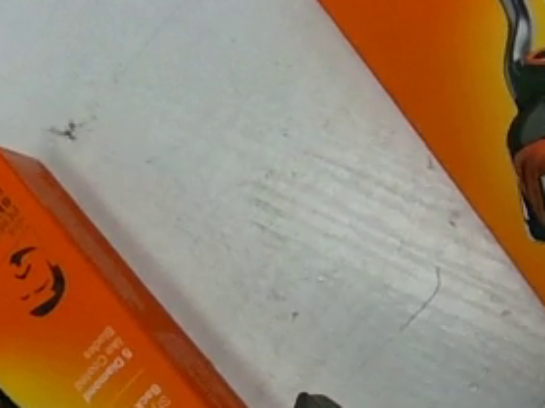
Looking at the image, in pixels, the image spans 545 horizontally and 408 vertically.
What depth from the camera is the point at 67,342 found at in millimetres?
233

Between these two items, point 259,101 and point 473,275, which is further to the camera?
point 259,101

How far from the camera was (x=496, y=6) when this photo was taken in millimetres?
210

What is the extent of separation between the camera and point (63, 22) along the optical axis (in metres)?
0.29

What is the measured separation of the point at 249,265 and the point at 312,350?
0.03 meters

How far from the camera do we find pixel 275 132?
0.824 ft

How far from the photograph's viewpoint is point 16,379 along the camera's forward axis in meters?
0.24

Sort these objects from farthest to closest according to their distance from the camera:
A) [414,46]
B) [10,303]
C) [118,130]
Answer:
[118,130] > [10,303] > [414,46]

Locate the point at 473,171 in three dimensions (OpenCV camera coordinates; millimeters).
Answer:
(49, -7, 204)

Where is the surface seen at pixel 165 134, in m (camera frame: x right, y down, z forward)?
(-0.037, -0.023, 0.264)

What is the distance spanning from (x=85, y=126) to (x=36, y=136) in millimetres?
22

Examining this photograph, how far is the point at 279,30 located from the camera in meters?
0.26

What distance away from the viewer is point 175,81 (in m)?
0.27

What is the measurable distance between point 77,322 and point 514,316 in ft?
0.41

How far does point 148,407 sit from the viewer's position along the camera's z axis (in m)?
0.22

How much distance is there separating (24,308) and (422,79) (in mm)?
137

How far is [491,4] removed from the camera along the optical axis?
0.691 feet

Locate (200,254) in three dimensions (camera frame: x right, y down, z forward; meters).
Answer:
(-0.023, 0.016, 0.251)

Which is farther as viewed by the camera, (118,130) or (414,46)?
(118,130)

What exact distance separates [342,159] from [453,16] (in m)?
0.05

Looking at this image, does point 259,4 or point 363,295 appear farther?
point 259,4

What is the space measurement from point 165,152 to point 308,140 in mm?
49

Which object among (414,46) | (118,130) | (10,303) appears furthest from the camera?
(118,130)
